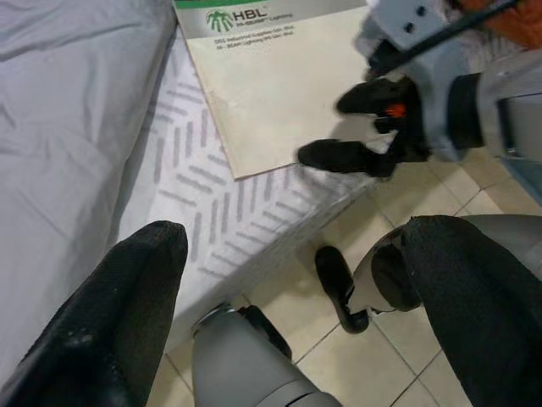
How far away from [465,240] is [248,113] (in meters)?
0.250

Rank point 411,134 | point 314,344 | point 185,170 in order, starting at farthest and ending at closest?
point 314,344, point 185,170, point 411,134

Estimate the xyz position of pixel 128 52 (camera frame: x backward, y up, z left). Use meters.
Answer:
(-0.261, 0.116, 0.111)

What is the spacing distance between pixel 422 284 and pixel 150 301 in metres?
0.069

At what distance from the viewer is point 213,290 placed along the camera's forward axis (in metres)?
0.291

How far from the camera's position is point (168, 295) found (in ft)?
0.287

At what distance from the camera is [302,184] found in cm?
31.0

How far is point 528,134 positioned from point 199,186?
0.220m

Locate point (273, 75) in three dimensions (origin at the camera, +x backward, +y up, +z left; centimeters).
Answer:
(-31.5, 11.8, 0.0)

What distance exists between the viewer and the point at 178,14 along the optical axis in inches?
12.23

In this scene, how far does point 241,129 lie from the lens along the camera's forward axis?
298mm

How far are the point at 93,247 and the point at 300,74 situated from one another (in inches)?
8.98

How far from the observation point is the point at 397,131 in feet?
0.780

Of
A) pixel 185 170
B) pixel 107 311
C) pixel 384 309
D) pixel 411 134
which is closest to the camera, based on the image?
pixel 107 311

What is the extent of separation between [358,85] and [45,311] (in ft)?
0.830

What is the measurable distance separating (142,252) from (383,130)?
22.1 cm

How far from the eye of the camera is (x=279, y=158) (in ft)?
0.985

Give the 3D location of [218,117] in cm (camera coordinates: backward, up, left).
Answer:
(-29.6, 7.5, 4.8)

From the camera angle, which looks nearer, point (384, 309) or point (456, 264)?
point (456, 264)

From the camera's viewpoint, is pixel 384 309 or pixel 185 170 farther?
pixel 384 309

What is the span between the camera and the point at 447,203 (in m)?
0.879

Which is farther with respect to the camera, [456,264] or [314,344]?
[314,344]

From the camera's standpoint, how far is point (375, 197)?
33.20 inches
